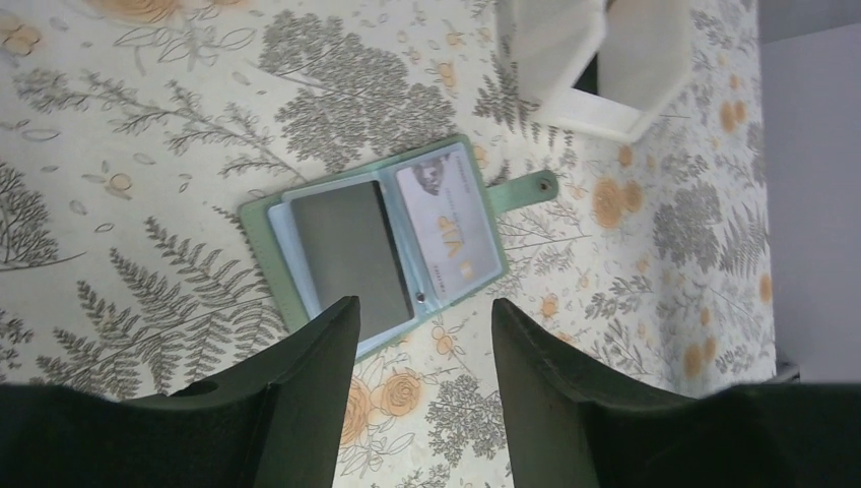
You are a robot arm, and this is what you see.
Please estimate how far the sage-green card holder near x=381, y=234 lies ahead of the gripper tips along its pointing axis. Answer in centimeters.
Still 8.6 centimetres.
Fingertips to the white VIP card near x=438, y=183, what's the distance (centimeters)?
That's about 14.0 centimetres.
Would you say the sage-green card holder near x=381, y=234 is left or right of the gripper?
My answer: left.
